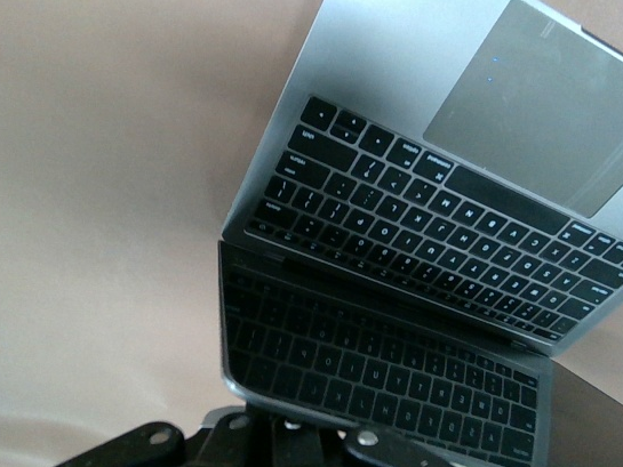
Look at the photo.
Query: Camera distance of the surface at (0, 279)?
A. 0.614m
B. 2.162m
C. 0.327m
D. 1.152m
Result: C. 0.327m
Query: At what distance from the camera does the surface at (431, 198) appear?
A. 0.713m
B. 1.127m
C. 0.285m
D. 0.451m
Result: C. 0.285m
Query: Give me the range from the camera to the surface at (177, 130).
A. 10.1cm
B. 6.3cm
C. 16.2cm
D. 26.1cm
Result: D. 26.1cm
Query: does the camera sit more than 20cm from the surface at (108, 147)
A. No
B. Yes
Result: B. Yes
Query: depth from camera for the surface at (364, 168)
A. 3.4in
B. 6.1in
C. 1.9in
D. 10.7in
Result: D. 10.7in
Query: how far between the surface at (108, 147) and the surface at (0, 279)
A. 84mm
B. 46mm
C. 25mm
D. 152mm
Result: D. 152mm
